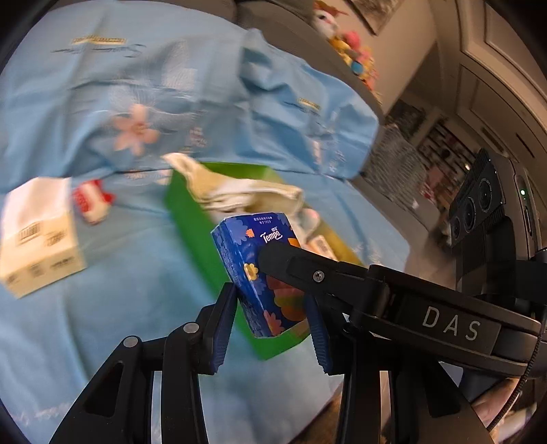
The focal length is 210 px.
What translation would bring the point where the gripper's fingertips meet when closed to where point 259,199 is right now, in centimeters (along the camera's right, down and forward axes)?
(-1.3, -7.4, 10.9)

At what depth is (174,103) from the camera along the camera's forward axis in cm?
27.9

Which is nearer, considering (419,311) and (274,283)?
(419,311)

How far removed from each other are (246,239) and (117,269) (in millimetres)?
195

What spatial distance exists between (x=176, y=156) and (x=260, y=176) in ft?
0.632

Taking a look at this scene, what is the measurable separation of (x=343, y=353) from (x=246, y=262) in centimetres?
6.2

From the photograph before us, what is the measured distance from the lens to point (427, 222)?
3.635ft

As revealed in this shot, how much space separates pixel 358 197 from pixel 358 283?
2.491 feet

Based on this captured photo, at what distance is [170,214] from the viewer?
0.933 feet

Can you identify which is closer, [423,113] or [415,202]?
[415,202]

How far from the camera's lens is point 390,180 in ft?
3.636

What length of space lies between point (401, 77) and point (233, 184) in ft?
7.163

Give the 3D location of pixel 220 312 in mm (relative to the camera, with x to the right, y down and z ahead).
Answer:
(-21, 33, 83)

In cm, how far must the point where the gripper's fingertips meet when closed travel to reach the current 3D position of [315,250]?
18.7

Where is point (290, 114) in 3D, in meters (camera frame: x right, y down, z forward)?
(0.049, -0.305, 0.478)

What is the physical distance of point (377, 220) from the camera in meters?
0.677

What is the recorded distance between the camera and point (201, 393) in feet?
0.501

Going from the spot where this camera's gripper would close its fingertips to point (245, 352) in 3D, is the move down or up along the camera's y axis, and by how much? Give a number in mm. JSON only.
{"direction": "down", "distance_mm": 96}

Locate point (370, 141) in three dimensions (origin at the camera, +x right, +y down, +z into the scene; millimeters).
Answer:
(342, -320, 624)

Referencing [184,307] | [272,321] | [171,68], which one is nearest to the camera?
[272,321]

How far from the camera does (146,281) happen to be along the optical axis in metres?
0.209

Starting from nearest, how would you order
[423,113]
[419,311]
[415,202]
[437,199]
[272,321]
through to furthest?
[419,311]
[272,321]
[415,202]
[437,199]
[423,113]

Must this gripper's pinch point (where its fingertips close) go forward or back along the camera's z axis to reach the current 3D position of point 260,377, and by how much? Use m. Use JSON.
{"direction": "forward", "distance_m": 0.060}

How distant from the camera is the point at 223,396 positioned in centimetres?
16.0

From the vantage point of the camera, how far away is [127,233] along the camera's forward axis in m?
0.237

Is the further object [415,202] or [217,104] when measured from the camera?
[415,202]

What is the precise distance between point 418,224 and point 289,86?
3.649 ft
